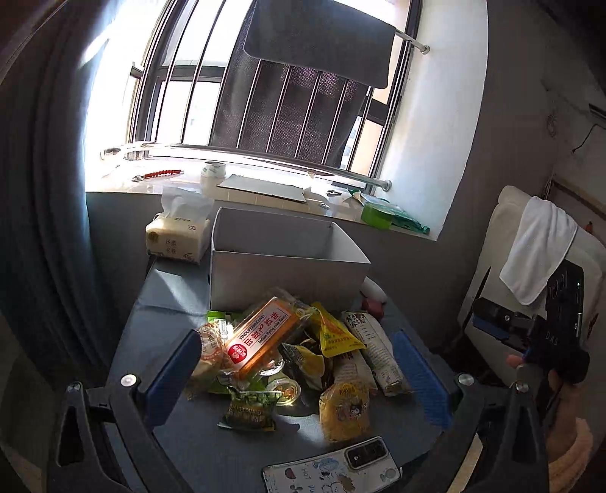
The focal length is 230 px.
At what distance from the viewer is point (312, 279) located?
403mm

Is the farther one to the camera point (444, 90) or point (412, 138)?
point (412, 138)

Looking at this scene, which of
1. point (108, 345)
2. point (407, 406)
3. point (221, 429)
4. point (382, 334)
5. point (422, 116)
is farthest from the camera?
point (422, 116)

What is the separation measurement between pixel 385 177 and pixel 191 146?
3.097ft

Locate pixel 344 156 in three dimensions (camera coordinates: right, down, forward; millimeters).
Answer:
(217, -496, 1000)

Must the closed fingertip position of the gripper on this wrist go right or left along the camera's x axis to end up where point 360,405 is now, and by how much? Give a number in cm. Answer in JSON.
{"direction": "right", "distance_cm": 8.1}

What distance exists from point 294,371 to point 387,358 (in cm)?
15.3

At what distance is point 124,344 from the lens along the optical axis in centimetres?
26.0

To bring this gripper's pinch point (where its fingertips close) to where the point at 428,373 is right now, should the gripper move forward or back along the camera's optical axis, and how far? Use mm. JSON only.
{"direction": "back", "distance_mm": 56}

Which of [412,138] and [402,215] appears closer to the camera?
[402,215]

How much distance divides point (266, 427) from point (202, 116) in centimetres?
102.8

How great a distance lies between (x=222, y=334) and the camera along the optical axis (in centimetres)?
32.2

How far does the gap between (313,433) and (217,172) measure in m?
0.791

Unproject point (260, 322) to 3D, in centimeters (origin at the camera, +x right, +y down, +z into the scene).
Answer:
(-5.2, 8.3, 31.2)

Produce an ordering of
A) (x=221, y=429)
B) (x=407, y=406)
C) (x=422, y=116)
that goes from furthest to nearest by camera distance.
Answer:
(x=422, y=116), (x=407, y=406), (x=221, y=429)

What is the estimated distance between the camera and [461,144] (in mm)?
620

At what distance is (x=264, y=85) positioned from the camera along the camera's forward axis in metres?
0.745

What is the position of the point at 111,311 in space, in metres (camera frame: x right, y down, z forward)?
(-0.638, 0.167, 0.590)

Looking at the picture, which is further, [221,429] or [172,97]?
[172,97]

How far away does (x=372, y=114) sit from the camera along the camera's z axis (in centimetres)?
93.7

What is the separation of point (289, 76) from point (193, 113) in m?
0.424

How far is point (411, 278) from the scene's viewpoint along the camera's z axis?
82.7 cm

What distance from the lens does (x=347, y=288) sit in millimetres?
440

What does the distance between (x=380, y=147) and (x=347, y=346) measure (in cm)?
107.0

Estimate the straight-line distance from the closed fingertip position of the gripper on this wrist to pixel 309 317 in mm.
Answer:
206

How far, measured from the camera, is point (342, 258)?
1.726 feet

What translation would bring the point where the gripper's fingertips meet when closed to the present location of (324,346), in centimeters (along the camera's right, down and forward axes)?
(3.5, 7.7, 16.6)
